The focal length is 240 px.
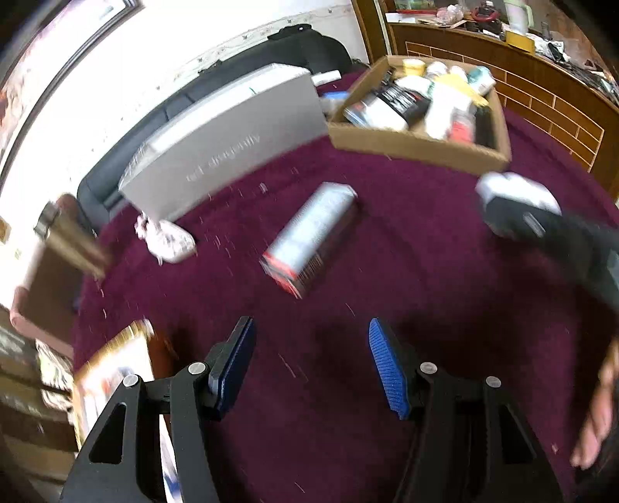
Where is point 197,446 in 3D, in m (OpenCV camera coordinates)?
(-0.029, 0.047, 0.042)

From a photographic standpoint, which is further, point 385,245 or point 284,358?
point 385,245

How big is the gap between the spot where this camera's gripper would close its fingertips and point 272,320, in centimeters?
6.7

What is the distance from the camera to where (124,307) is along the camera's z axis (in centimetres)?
26.1

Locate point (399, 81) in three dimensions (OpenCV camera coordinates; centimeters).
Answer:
(14.0, -28.5, 27.5)

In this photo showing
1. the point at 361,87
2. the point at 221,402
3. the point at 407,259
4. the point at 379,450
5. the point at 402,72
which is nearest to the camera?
the point at 221,402

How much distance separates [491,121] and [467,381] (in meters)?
0.323

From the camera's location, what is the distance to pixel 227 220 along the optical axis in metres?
0.269

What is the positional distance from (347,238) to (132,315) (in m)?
0.292

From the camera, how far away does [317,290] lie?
0.190 metres

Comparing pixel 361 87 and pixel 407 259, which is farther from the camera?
pixel 361 87

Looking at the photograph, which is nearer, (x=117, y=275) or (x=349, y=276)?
(x=349, y=276)

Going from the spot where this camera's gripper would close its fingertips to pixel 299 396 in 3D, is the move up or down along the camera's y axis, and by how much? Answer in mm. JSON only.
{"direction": "down", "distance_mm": 62}

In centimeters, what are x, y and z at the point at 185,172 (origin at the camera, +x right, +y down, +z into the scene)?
(-16.2, -11.4, 25.9)

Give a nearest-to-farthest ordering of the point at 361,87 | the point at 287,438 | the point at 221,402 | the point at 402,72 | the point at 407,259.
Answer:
the point at 221,402, the point at 287,438, the point at 407,259, the point at 361,87, the point at 402,72

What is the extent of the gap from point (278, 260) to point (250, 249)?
0.218 ft

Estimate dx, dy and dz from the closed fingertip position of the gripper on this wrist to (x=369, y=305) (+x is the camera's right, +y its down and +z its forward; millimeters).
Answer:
(44, -3, 40)

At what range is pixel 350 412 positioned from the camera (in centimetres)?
13.6

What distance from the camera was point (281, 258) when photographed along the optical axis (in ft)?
0.593

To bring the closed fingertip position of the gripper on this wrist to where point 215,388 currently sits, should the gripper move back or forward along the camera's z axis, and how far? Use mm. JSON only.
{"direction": "back", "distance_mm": 62}

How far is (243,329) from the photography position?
102 millimetres

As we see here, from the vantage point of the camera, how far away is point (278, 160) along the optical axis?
0.295 m

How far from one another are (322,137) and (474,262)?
0.807 ft

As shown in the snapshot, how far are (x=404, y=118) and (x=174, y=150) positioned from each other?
27.7cm

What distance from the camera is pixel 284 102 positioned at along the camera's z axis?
23.9 centimetres

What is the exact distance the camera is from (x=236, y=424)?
15.0 cm
